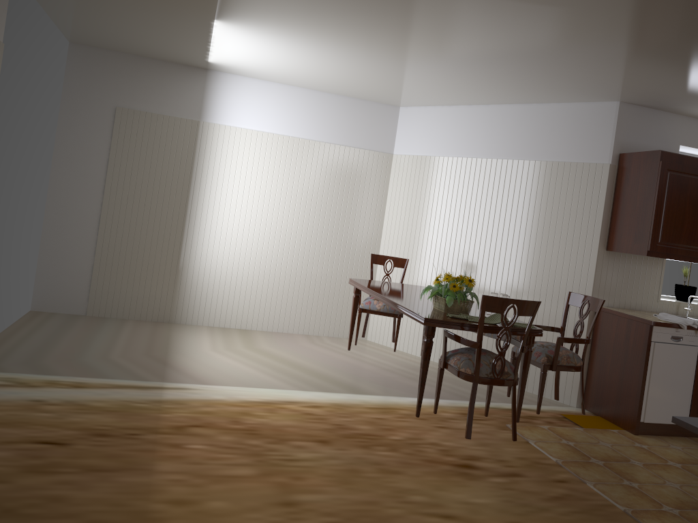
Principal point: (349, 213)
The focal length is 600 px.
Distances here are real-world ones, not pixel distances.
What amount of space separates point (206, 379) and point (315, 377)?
2.80 ft

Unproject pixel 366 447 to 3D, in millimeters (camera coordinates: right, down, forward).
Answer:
(96, 1289, 3319)

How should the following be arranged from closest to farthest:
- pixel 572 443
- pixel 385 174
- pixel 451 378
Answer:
pixel 572 443 < pixel 451 378 < pixel 385 174

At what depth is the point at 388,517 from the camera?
101 inches

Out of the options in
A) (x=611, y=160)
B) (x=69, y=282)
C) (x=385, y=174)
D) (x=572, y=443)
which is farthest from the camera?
(x=385, y=174)

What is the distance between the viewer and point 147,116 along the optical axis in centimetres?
563

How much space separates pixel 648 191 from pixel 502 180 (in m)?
1.27

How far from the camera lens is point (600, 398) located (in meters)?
4.60

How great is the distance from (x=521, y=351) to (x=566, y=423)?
149cm

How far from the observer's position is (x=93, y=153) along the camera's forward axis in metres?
5.53

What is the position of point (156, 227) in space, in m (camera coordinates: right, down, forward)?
(-1.82, 0.14, 5.68)

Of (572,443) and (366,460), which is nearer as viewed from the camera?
(366,460)

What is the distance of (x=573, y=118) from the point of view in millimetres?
5018

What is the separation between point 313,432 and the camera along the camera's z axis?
11.2 feet

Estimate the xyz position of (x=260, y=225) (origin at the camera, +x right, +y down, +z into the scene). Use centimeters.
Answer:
(-88, 12, 593)

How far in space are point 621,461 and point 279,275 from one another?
11.3 ft

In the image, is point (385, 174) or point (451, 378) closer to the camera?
point (451, 378)

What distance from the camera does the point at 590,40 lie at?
3.49m

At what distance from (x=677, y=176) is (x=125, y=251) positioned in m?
4.69

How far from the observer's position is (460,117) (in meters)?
5.77

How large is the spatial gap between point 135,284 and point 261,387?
84.2 inches

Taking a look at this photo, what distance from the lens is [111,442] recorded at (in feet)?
9.55

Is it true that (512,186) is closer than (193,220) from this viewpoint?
Yes
